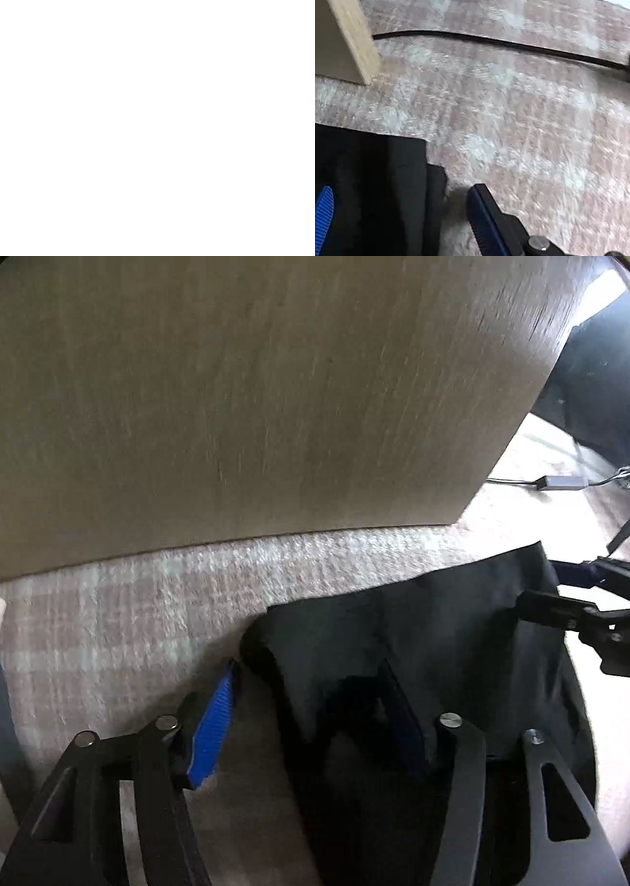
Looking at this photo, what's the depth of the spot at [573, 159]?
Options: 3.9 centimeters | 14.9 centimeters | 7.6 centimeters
14.9 centimeters
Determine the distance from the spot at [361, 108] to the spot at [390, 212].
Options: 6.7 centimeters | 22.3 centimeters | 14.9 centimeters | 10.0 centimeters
6.7 centimeters
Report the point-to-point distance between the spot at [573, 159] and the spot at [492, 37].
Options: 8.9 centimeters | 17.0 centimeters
8.9 centimeters
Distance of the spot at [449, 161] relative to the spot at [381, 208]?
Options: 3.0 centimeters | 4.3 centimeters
4.3 centimeters
